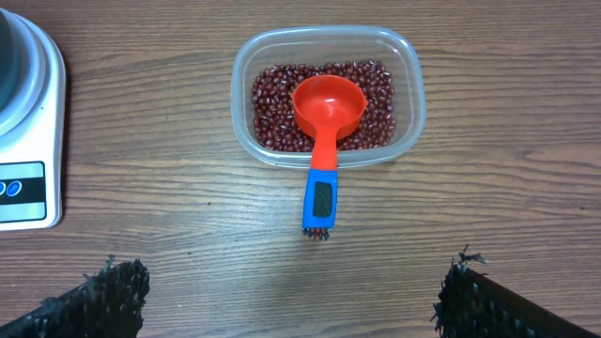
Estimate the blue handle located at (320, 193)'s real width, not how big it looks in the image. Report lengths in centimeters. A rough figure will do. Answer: 2 cm, roughly.
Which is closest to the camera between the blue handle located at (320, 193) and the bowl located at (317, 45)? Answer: The blue handle.
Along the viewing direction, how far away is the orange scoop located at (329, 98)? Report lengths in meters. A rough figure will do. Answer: About 0.29 m.
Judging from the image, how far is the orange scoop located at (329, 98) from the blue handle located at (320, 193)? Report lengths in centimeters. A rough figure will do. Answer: I get 12 cm.
